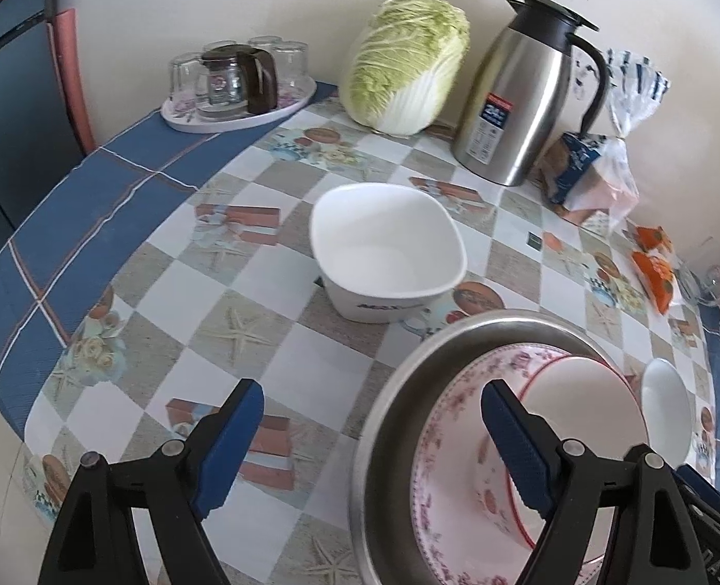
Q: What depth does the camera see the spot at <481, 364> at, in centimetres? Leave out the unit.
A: 17.9
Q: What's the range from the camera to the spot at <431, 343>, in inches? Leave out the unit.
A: 7.0
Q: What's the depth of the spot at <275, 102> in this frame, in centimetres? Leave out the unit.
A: 39.2
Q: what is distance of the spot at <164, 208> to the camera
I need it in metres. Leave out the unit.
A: 0.293
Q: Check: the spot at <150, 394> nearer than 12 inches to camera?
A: Yes.
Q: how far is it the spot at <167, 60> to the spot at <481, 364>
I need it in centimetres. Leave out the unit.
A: 96.9
